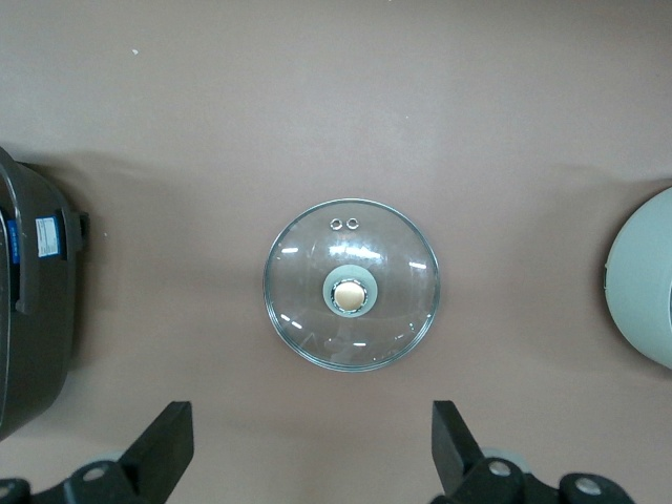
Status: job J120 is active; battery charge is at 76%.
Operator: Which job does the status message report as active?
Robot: The status message reports that job J120 is active.
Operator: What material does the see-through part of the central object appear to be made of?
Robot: The see-through part appears to be made of clear glass.
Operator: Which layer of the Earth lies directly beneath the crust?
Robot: The mantle
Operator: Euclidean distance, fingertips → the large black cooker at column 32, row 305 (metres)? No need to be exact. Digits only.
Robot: 0.39
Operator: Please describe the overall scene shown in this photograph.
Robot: A round, transparent lid with a pale knob rests in the middle of a plain greyish-beige surface. A black object with a handle and a label is partly visible on the left, and a rounded pale blue-green object is partly visible on the right. Two dark gripper fingers extend into view along the bottom edge.
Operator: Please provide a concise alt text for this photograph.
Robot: A round transparent lid with a central knob lies on a plain greyish-beige surface, with other objects partly visible at the edges.
